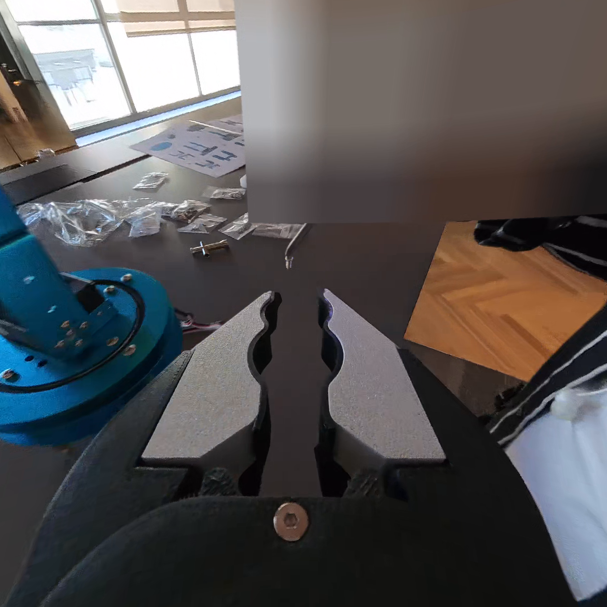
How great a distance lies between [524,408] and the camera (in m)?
0.187

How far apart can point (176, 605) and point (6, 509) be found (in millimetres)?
224

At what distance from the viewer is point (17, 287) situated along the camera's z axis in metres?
0.124

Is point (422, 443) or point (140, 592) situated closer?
point (140, 592)

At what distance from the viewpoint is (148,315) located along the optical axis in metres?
0.184

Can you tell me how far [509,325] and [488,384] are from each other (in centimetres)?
49.2

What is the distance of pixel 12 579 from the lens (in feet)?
0.474

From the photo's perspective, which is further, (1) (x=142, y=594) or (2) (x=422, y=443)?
(2) (x=422, y=443)

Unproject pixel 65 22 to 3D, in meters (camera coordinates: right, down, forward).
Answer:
(-2.255, -2.631, 2.891)

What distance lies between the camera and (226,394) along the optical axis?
0.255ft

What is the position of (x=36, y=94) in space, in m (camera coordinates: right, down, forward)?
(-2.066, -1.598, 2.325)

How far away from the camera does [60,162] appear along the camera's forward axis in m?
0.588

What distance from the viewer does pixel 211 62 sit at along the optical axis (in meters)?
4.445

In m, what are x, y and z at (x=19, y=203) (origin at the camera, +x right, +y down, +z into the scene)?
(-0.446, -0.154, 0.460)

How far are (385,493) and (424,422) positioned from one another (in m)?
0.019

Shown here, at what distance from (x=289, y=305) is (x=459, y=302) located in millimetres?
1792

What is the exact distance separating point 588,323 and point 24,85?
3.493 metres

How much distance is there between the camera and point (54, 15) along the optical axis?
9.219 ft

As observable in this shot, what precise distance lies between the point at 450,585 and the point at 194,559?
3.9cm

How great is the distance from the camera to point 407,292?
31.4cm
